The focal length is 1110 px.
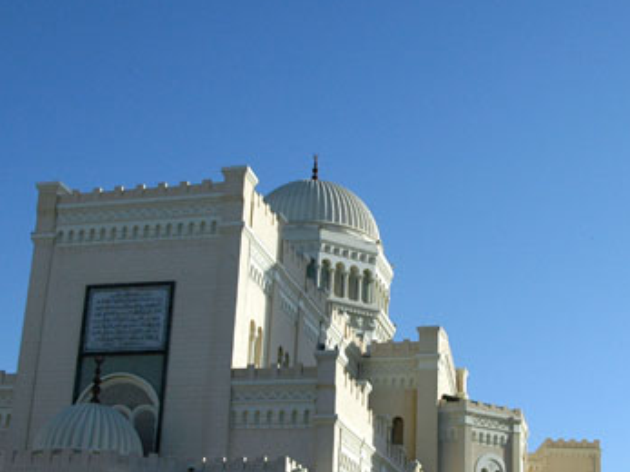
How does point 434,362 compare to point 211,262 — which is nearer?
point 211,262

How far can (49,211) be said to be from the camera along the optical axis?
44.9m

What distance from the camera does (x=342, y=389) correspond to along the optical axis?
4005 centimetres

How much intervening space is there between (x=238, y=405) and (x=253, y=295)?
17.1 ft

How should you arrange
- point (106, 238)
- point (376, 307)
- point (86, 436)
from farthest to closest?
1. point (376, 307)
2. point (106, 238)
3. point (86, 436)

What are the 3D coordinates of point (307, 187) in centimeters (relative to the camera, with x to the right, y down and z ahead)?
(-40, -272, 6348)

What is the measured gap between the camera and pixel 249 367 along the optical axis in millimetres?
40341

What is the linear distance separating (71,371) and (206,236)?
7.13 metres

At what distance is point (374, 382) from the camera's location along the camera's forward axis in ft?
177

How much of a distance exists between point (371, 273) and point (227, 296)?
22.0 metres

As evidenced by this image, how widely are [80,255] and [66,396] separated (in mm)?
5694

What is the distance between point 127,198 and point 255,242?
5308 millimetres

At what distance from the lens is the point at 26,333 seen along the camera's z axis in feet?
142

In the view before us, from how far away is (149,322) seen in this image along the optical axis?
138 ft

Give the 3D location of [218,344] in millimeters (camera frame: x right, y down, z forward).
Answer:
(-3509, 3948, 40743)

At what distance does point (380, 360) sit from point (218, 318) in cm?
1508

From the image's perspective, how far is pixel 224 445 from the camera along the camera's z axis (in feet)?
129

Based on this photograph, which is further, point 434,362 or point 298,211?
point 298,211

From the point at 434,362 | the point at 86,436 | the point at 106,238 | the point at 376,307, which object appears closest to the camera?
the point at 86,436

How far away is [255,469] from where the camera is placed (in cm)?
3548

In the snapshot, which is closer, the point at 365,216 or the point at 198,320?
the point at 198,320

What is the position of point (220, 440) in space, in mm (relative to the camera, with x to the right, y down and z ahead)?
(-3343, 7234, 39377)

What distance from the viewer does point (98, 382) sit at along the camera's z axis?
130 ft
